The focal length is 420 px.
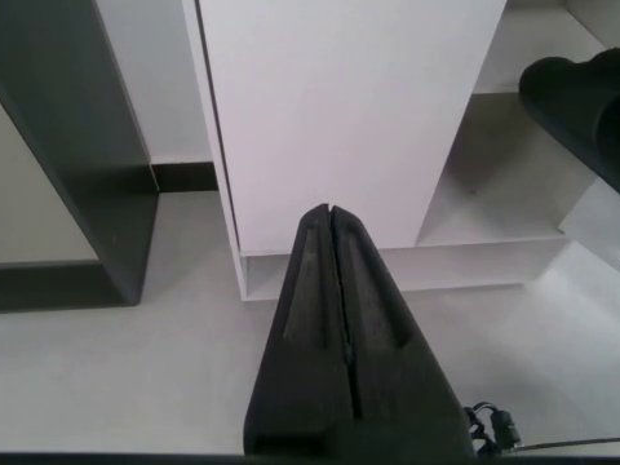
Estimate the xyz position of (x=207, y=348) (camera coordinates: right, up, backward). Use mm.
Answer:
(-167, -187, -674)

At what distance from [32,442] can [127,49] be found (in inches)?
23.68

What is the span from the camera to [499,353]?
0.72 meters

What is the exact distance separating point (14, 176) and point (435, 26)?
1.515 ft

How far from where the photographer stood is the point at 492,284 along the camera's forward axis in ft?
2.56

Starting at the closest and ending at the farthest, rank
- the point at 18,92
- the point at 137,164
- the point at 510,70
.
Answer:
the point at 18,92
the point at 510,70
the point at 137,164

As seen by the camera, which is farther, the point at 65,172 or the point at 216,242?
the point at 216,242

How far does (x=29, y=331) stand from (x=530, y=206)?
84.4 cm

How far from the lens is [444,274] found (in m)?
0.76

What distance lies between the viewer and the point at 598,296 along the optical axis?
78.1cm

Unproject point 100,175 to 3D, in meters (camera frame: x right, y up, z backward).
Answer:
(-0.289, 0.079, -0.570)

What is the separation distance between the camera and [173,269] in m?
0.75

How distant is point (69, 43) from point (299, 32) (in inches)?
12.62

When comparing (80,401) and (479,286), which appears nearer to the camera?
(80,401)

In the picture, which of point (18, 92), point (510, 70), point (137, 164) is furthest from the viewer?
point (137, 164)

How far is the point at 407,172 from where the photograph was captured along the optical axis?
0.52 metres

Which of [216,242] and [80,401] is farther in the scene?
[216,242]

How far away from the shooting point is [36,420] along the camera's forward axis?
1.980 ft

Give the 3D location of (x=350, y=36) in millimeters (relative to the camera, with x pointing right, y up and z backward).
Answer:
(36, 175, -381)

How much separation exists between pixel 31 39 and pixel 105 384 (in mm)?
483

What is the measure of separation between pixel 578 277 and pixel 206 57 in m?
0.76

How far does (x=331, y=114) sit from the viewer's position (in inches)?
17.32

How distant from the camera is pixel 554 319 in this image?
0.76 metres
